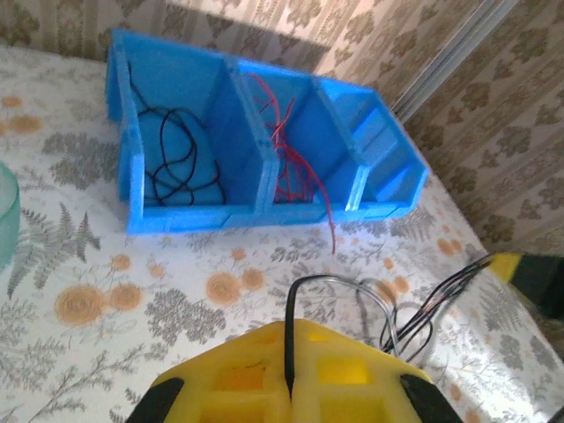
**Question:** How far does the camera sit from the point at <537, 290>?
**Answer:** ~34.7 cm

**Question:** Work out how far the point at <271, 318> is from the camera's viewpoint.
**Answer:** ~41.3 cm

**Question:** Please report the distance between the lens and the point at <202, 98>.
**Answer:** ~51.9 cm

